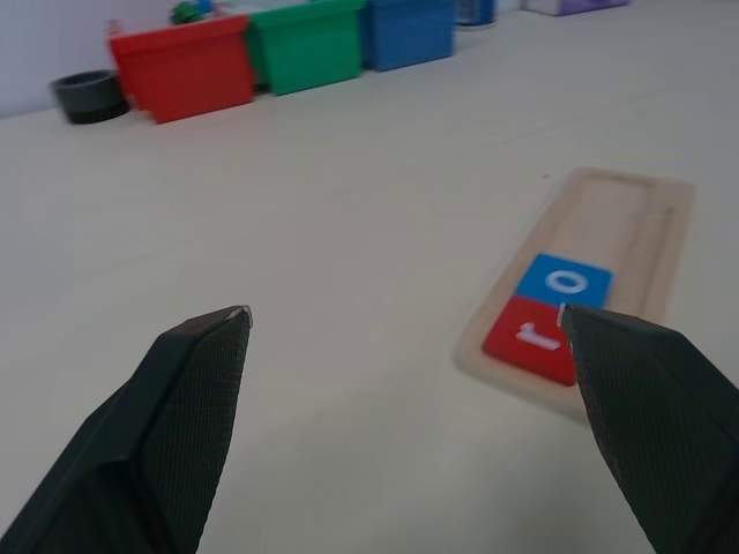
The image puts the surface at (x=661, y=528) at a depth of seven centimetres.
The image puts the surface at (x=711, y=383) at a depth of seven centimetres.
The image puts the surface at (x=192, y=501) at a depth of seven centimetres.
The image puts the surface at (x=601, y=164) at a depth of twenty-eight centimetres.
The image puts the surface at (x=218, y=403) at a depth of eight centimetres.
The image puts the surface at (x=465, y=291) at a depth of twenty centimetres.
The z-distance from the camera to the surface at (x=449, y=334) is eighteen centimetres.
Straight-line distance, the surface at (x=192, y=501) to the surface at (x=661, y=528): seven centimetres.
